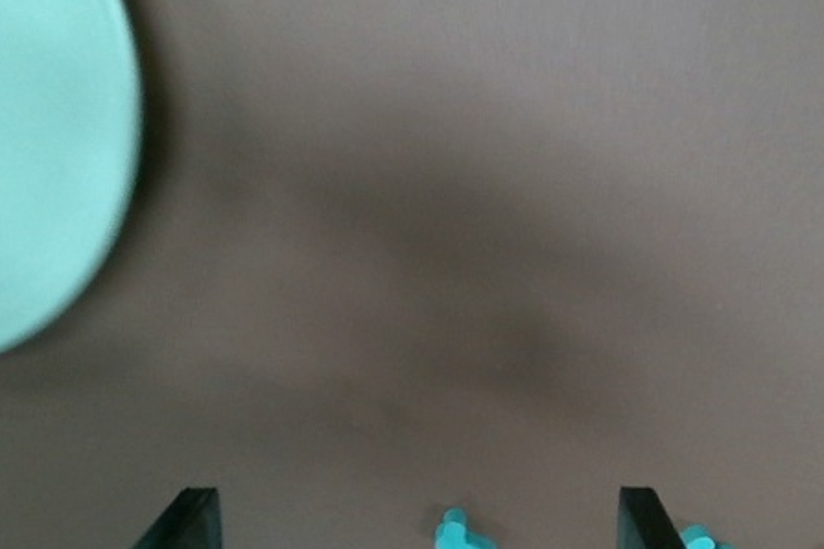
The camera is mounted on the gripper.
Q1. How far must the end effector move forward until its tips are level with the green plate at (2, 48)?
(A) 37 millimeters (B) 81 millimeters (C) 8 millimeters (D) 17 millimeters
A1. (B)

Q2. Up or down relative to the camera picture to get the arm pointing at the green plate?
(A) down (B) up
A2. (B)

Q3. I need to line up with the green plate. How far sideways?
(A) 143 millimeters to the left (B) 143 millimeters to the right
A3. (A)

